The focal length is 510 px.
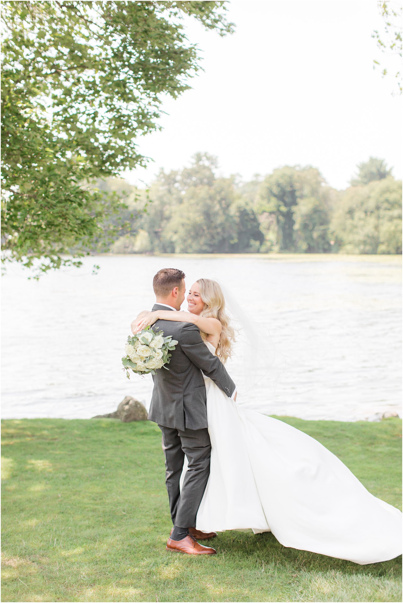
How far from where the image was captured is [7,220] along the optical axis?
7008mm

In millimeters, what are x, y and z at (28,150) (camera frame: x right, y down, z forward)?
(-2199, -1930, 6520)

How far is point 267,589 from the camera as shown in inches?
143

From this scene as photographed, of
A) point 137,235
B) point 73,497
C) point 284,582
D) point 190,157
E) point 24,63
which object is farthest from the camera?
point 190,157

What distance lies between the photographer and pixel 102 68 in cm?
712

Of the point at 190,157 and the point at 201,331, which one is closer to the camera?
the point at 201,331

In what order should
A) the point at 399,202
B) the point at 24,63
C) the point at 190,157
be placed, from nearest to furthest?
the point at 24,63, the point at 399,202, the point at 190,157

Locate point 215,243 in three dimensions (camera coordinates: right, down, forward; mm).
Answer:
(1690, -6760, 59906)

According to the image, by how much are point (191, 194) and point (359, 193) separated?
20.1 metres

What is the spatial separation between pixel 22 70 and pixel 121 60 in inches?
53.2

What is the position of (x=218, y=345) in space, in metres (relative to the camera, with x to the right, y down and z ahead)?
(0.14, 0.37, 4.32)

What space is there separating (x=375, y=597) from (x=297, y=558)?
733mm

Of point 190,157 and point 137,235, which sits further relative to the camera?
point 190,157

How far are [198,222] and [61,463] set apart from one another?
50.8 m

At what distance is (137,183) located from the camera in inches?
343

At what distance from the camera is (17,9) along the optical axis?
6.93 metres

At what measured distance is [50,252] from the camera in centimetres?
752

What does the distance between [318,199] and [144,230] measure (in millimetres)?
24823

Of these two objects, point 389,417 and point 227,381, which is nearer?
point 227,381

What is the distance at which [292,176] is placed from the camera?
6662cm

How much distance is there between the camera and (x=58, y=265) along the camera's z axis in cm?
759

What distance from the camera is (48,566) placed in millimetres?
4023

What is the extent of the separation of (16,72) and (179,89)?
2230mm
